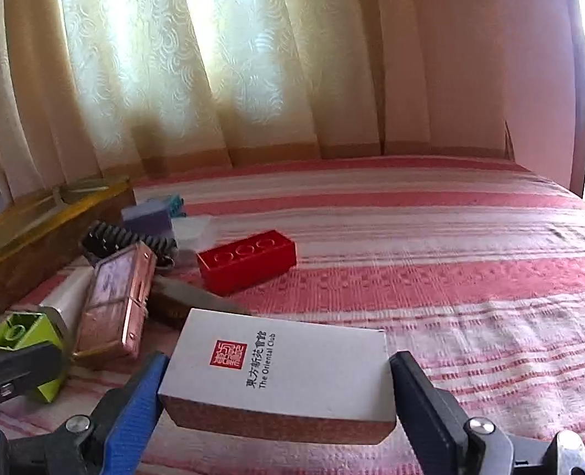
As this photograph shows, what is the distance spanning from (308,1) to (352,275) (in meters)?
0.47

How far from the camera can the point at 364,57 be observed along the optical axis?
473 mm

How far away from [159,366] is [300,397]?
0.151 feet

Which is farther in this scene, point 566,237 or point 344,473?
point 566,237

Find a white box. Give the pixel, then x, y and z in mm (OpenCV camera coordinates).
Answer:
(279, 371), at (-4, 43, 102)

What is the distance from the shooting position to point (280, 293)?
21.7 cm

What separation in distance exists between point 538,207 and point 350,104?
329 mm

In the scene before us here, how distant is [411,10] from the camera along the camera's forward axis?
16.72 inches

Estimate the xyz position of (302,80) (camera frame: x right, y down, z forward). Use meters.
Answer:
(0.019, -0.252, 0.500)

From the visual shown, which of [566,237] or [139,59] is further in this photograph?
[139,59]

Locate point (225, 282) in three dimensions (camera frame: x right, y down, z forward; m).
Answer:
(-0.043, 0.029, 0.215)

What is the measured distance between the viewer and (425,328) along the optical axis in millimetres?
172

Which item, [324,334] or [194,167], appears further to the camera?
[194,167]

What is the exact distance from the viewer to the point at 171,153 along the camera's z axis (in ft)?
1.85

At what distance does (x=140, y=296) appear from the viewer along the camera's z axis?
0.551ft

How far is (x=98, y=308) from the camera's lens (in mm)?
166

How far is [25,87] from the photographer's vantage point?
46.7 cm

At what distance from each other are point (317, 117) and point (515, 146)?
40.3 centimetres
